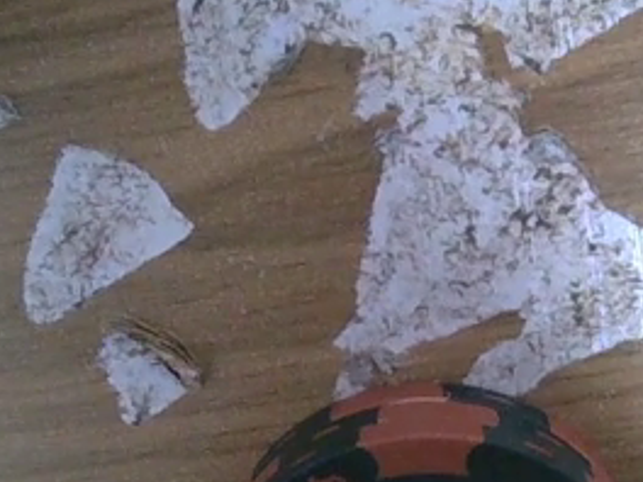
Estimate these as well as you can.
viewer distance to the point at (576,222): 81 mm
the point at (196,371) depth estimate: 87 mm
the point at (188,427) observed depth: 91 mm
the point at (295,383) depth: 88 mm
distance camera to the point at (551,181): 80 mm
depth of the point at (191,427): 91 mm
